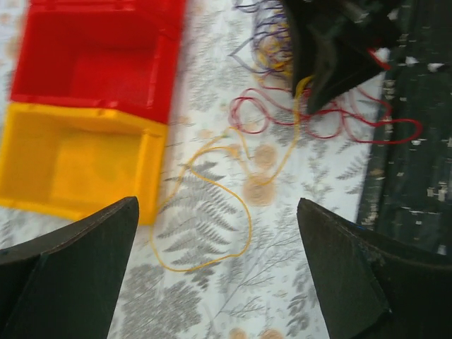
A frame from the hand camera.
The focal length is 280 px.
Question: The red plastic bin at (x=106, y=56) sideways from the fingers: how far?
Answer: Approximately 16.2 centimeters to the left.

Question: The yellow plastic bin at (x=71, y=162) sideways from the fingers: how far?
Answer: Approximately 20.5 centimeters to the left.

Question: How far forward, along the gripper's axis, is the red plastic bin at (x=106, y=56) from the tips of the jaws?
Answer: 29.1 centimeters more.

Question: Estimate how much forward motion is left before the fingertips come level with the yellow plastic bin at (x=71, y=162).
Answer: 17.1 centimeters or so.

